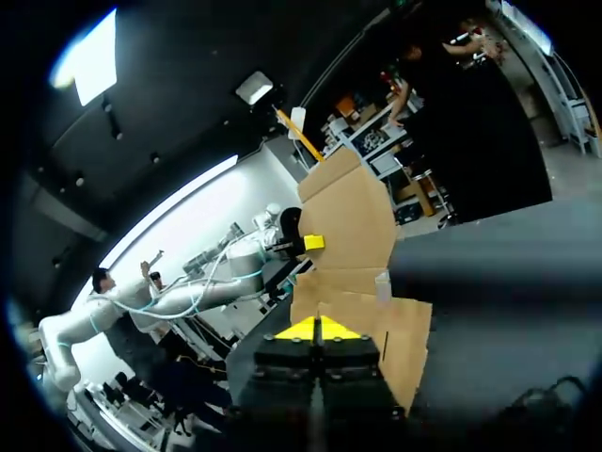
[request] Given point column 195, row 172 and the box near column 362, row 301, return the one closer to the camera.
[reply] Between point column 195, row 172 and the box near column 362, row 301, the one closer to the camera is the box near column 362, row 301.
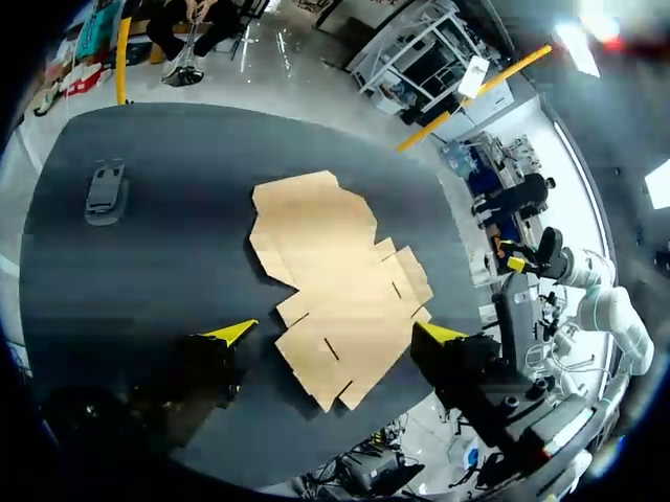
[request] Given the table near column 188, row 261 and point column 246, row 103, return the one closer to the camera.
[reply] Between the table near column 188, row 261 and point column 246, row 103, the one closer to the camera is the table near column 188, row 261.
